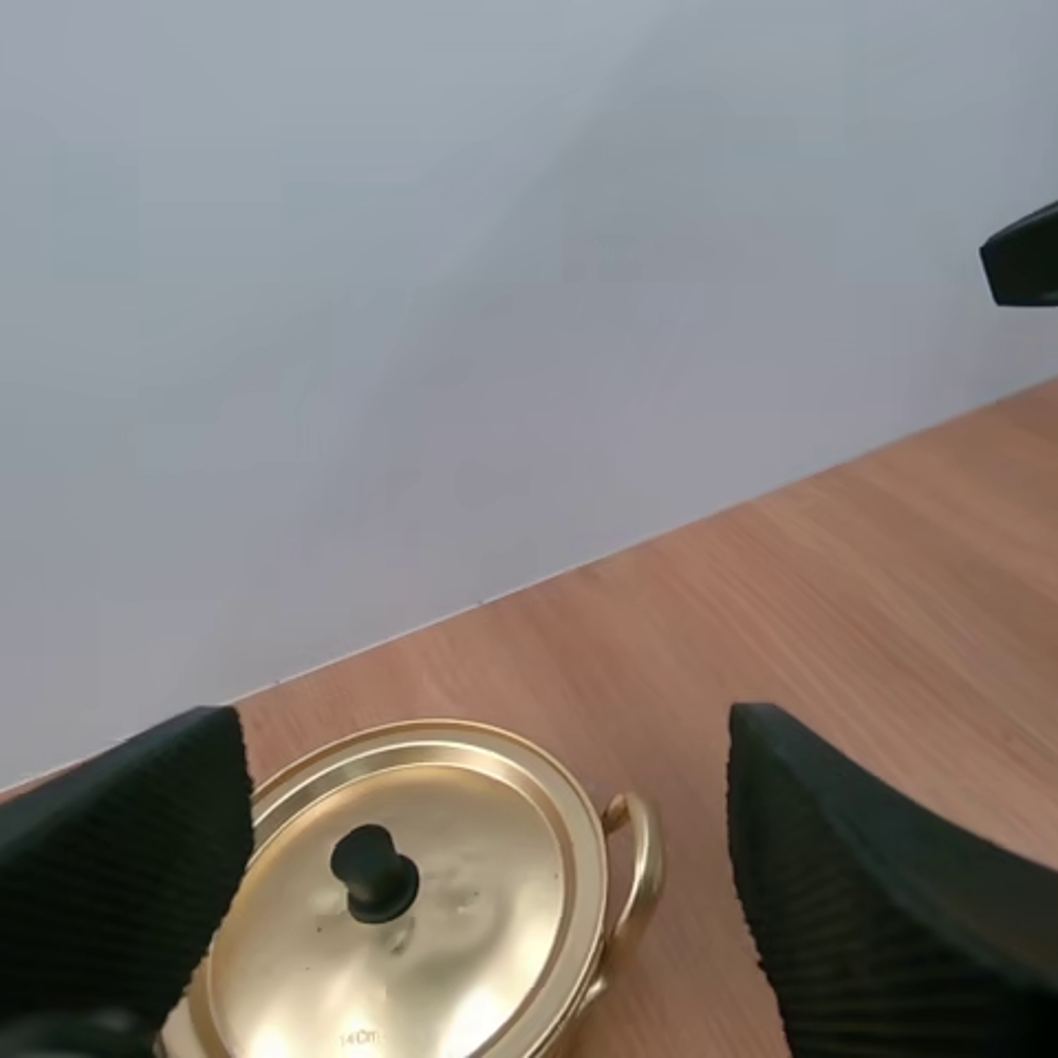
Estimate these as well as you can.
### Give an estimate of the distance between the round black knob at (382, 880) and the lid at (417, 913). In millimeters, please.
18 millimeters

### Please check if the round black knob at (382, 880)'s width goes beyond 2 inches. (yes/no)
No

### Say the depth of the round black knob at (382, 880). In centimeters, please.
29.9 centimeters

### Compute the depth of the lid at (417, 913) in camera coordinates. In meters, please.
0.303 meters

